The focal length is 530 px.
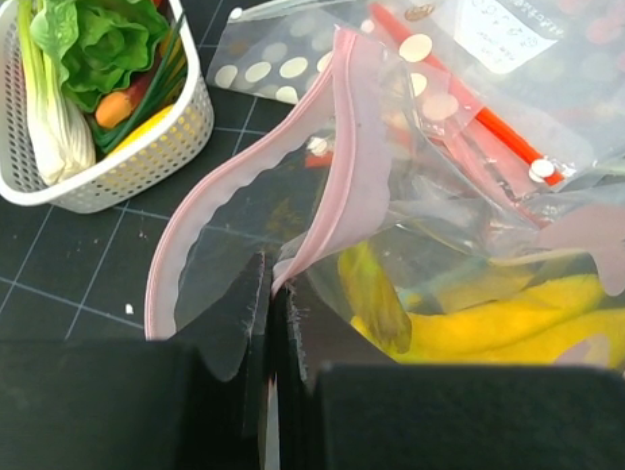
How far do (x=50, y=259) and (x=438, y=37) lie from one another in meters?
0.45

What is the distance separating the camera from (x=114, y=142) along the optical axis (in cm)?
49.9

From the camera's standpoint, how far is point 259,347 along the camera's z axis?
8.4 cm

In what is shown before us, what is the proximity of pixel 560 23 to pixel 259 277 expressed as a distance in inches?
17.47

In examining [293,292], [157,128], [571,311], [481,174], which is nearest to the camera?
[293,292]

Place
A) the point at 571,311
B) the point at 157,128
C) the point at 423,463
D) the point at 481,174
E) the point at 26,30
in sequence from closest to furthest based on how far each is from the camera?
1. the point at 423,463
2. the point at 571,311
3. the point at 481,174
4. the point at 157,128
5. the point at 26,30

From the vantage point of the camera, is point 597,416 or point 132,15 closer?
point 597,416

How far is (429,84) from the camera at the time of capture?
0.44m

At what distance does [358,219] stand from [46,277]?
50.5 cm

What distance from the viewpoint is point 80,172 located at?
1.583 ft

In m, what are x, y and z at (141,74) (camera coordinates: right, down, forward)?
(-0.168, -0.157, 0.501)

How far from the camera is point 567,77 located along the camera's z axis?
435 mm

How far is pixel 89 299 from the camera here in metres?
0.51

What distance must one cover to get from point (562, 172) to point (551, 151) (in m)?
0.02

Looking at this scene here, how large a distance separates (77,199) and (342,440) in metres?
0.52

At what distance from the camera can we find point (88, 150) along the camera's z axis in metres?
0.49

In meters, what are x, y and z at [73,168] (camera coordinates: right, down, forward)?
(-0.222, -0.062, 0.476)

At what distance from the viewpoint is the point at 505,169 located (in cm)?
41.1

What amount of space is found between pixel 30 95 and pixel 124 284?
0.703 ft

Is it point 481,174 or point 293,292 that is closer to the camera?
point 293,292

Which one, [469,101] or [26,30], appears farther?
[26,30]

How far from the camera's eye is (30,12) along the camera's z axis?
1.909 ft

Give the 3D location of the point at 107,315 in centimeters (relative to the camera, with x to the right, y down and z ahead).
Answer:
(-19.7, 7.7, 50.0)
